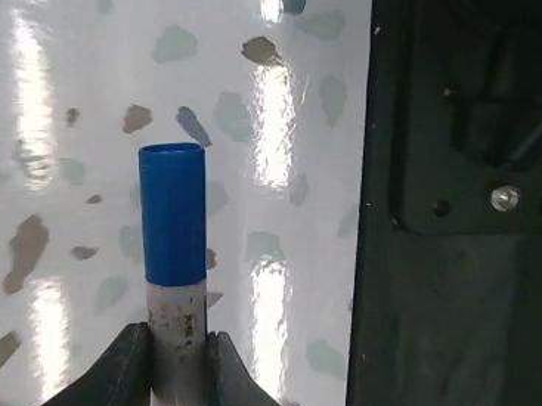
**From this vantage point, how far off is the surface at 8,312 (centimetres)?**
20.2

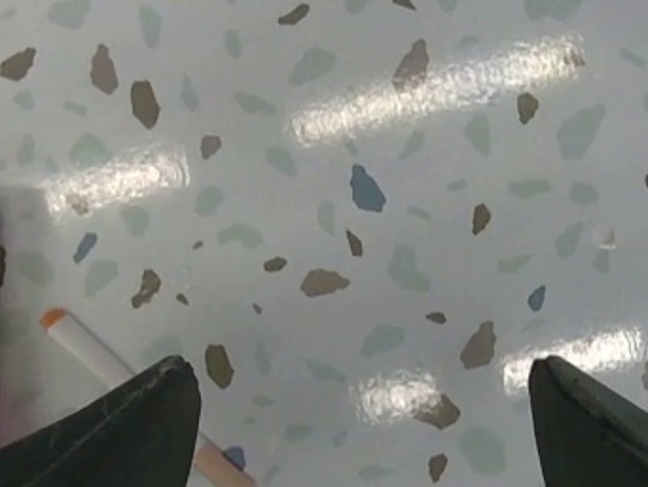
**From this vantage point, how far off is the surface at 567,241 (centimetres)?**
30.4

